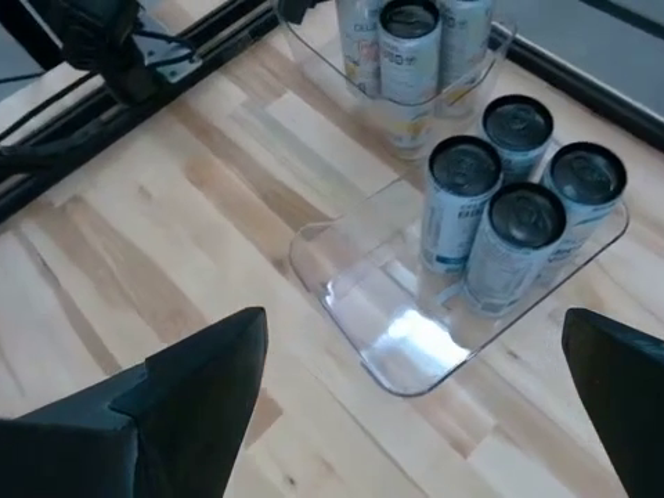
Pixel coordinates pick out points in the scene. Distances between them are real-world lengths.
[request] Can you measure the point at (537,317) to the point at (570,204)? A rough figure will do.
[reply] 16cm
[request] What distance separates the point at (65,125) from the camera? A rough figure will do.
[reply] 61cm
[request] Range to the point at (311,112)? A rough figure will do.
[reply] 58cm
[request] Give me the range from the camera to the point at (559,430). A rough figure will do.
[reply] 38cm
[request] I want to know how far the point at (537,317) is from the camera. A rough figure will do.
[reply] 43cm
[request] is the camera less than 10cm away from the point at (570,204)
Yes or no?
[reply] no
